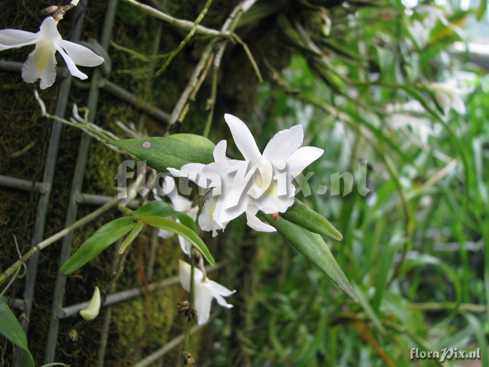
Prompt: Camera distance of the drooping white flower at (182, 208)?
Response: Roughly 269 millimeters from the viewpoint.

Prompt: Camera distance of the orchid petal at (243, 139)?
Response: Roughly 192 millimeters from the viewpoint.

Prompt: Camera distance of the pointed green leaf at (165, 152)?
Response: Roughly 194 millimeters from the viewpoint.

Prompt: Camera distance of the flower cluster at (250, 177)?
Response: Roughly 185 millimeters from the viewpoint.

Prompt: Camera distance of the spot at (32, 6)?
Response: Roughly 260 millimeters from the viewpoint.

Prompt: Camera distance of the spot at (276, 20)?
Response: Roughly 395 millimeters from the viewpoint.

